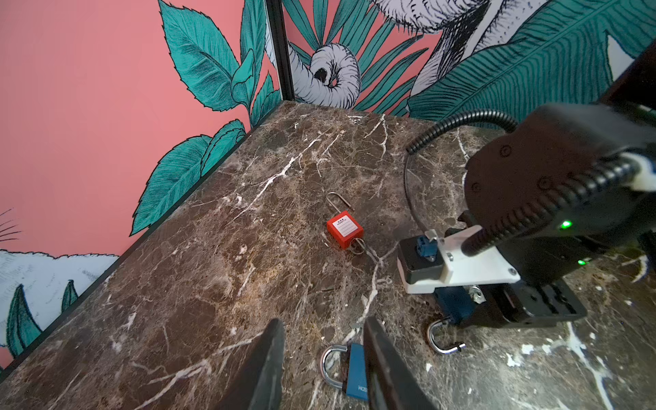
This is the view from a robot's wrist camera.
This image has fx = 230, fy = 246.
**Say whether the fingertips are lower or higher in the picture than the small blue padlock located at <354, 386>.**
higher

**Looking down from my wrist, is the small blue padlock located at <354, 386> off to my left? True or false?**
false

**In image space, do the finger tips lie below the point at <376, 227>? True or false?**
true

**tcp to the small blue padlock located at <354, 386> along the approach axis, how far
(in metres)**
0.065 metres

